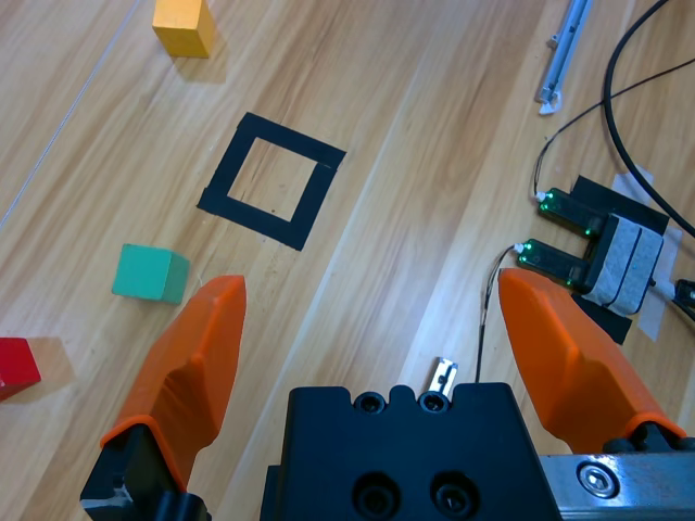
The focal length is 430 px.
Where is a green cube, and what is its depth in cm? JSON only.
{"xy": [150, 272], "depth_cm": 33.0}
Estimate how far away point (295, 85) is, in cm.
40.7
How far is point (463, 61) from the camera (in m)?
0.412
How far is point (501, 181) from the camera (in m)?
0.388
